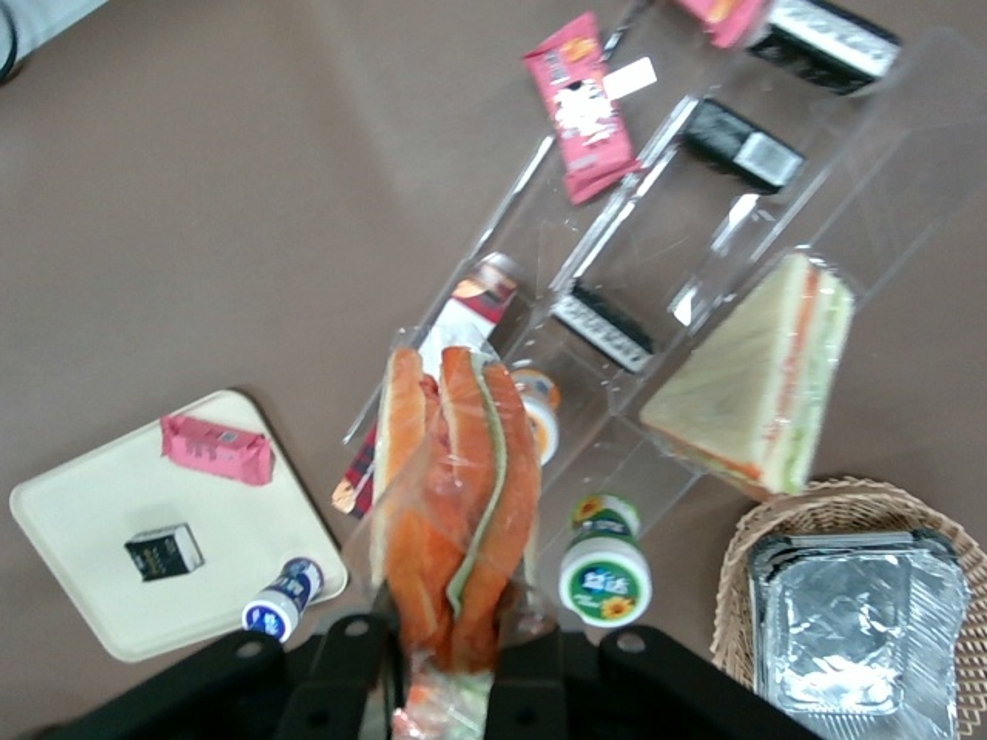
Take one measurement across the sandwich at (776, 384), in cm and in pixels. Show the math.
Actual size ≈ 8.7 cm
Edge pixels: (715, 327), (821, 426)
Size in the image = √((821 - 715)² + (426 - 327)²) = 145 px
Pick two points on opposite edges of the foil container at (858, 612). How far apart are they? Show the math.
Actual size ≈ 16.3 cm
Edge pixels: (755, 640), (959, 634)
Size in the image = √((959 - 755)² + (640 - 634)²) = 204 px
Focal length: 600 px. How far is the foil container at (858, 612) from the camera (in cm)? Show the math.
Depth = focal length × actual size / size in the image = 600 × 16.3 / 204 = 47.9 cm
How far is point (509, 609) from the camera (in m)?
0.118
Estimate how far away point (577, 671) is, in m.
0.100
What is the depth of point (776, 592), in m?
0.497
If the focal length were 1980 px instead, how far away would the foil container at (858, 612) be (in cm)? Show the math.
Depth = focal length × actual size / size in the image = 1980 × 16.3 / 204 = 158.2 cm
